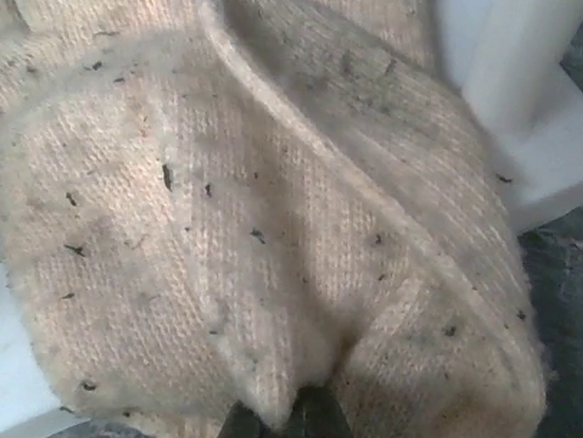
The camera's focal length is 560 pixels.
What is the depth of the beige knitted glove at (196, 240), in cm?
9.8
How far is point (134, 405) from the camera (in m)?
0.090
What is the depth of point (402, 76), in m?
0.103
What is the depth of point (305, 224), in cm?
9.6
